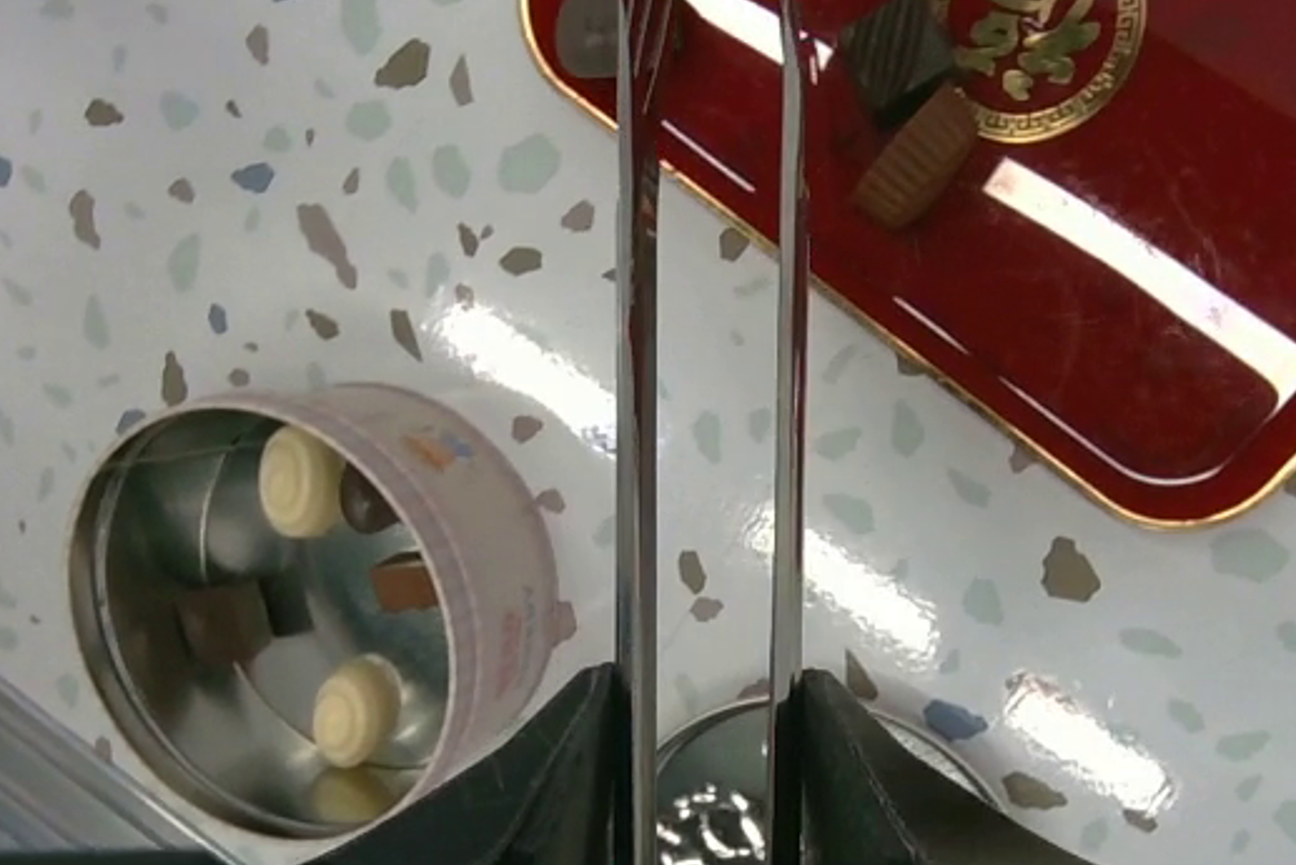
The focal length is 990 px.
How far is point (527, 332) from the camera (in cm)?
30.6
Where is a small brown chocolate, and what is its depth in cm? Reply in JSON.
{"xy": [923, 159], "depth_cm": 24.3}
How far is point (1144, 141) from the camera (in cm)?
24.8
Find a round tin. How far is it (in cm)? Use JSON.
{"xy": [171, 520], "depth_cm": 33.6}
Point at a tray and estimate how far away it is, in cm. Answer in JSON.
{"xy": [1224, 201], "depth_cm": 24.6}
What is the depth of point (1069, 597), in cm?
28.1
